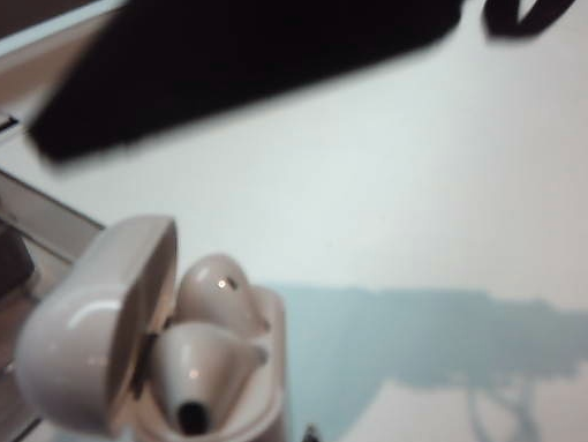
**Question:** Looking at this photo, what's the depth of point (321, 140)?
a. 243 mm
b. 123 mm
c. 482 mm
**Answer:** c. 482 mm

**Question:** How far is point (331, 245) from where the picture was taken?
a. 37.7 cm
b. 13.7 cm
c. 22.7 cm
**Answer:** a. 37.7 cm

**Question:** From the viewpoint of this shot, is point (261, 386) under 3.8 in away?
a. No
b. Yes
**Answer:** b. Yes

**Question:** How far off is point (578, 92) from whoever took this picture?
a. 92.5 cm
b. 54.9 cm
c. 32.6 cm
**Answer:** b. 54.9 cm

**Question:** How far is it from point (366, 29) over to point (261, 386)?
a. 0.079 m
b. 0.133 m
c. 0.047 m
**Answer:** a. 0.079 m

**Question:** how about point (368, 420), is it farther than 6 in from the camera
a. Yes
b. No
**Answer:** a. Yes

